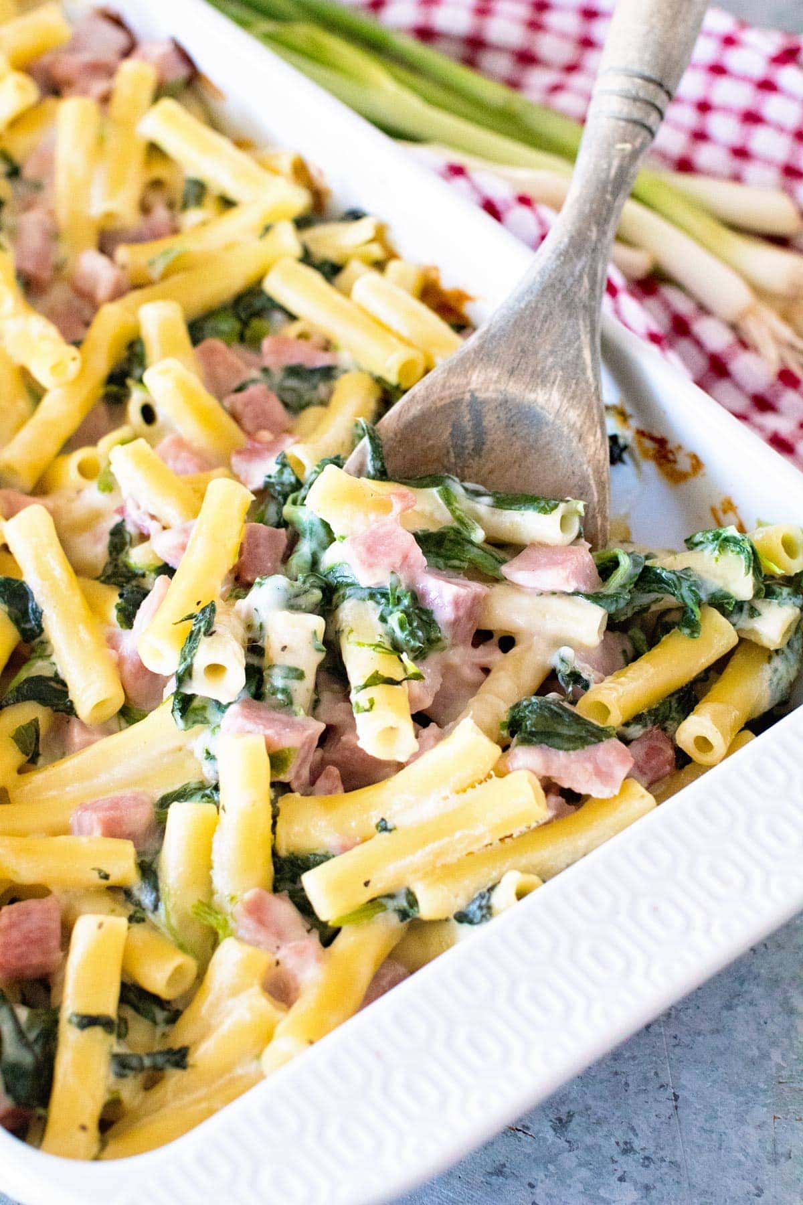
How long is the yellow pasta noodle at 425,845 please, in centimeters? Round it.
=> around 5 centimeters
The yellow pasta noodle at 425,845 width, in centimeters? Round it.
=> around 1 centimeter
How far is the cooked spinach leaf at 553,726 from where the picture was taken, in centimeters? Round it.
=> around 35 centimeters
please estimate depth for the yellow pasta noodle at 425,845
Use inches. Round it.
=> around 13 inches
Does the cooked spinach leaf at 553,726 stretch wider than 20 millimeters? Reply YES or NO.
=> NO
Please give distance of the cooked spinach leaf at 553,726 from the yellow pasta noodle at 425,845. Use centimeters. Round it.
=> around 4 centimeters
